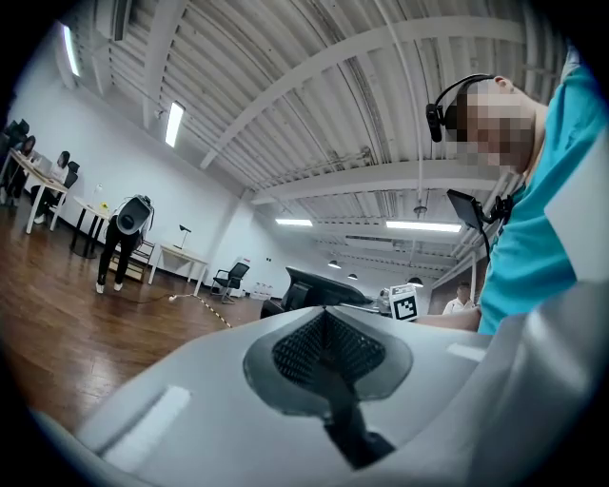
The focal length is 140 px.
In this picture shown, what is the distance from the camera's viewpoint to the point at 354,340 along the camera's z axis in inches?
2.73

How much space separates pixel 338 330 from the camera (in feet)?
0.266
